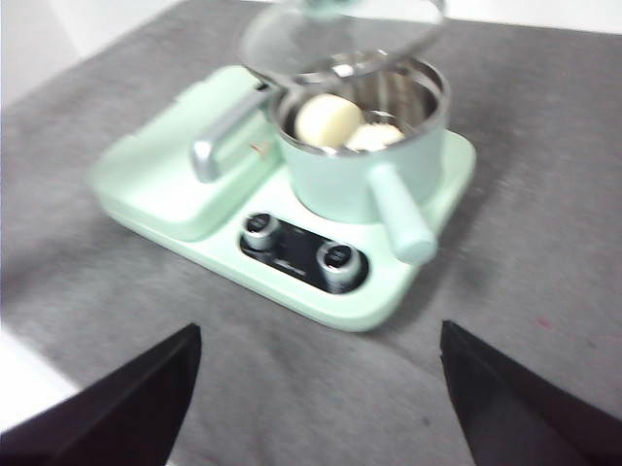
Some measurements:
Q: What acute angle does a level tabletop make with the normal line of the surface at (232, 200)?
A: 9 degrees
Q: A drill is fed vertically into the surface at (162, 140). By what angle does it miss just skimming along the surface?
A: 88 degrees
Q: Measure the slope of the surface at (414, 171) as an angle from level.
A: 88 degrees
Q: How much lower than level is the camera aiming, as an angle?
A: 47 degrees
